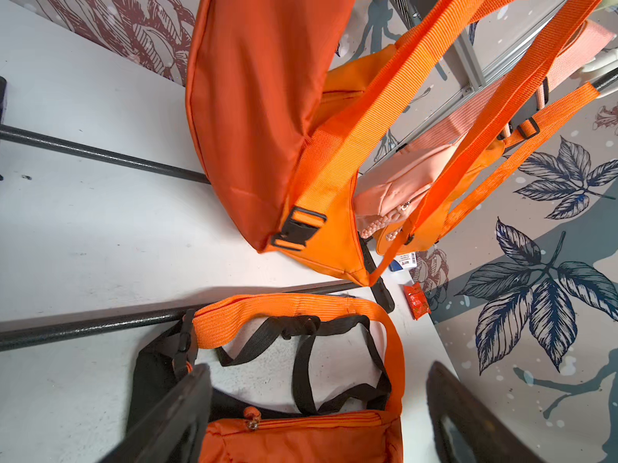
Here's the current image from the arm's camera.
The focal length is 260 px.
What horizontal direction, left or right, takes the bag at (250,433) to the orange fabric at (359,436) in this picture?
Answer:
right
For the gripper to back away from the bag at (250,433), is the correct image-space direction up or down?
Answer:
up
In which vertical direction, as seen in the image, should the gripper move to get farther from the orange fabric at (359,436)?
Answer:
up
